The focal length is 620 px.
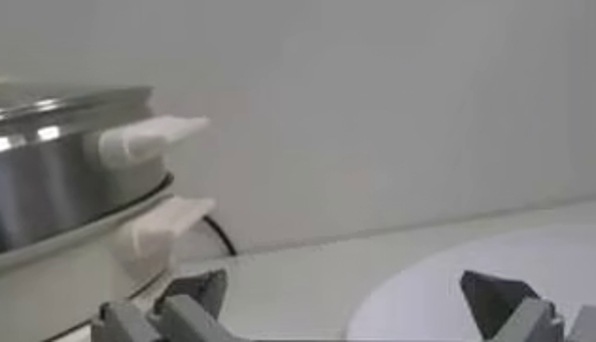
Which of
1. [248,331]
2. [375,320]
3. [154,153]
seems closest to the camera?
[154,153]

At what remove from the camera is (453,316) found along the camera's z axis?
1.563 feet

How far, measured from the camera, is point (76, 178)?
37.3 cm

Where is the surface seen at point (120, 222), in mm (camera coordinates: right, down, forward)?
(-114, 32, 403)

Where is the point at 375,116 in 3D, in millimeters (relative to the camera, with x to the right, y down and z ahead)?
(85, -60, 670)

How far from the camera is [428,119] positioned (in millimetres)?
669

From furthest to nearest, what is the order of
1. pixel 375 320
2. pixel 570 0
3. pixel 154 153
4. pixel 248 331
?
1. pixel 570 0
2. pixel 248 331
3. pixel 375 320
4. pixel 154 153

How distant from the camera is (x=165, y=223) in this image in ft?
1.368

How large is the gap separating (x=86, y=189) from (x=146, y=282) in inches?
3.53

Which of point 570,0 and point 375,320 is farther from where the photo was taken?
point 570,0

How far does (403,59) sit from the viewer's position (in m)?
0.649

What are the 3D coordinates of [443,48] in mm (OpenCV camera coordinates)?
(154, -130, 644)

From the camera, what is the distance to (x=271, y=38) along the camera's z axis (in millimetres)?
648

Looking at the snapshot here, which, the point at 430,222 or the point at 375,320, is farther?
the point at 430,222

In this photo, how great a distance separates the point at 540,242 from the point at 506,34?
22.3 centimetres

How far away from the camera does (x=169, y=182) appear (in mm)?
471

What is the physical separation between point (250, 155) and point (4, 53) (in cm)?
27.7

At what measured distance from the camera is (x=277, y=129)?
0.677m

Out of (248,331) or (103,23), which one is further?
(103,23)

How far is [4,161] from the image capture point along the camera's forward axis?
13.37 inches

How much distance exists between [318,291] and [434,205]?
186mm

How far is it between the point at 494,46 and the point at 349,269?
27.9 cm

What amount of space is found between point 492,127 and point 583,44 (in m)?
0.128
